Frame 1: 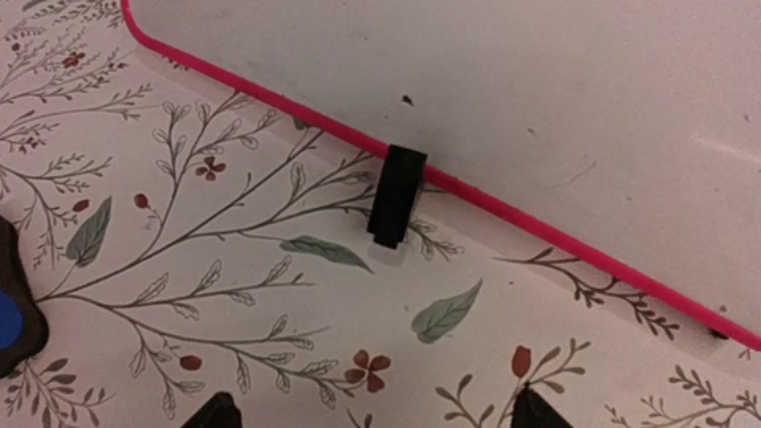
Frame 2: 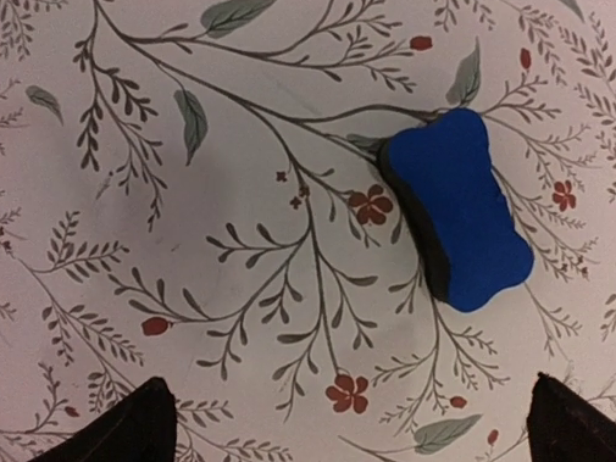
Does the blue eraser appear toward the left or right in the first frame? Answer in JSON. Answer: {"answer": "left"}
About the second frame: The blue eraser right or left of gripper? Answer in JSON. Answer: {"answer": "right"}
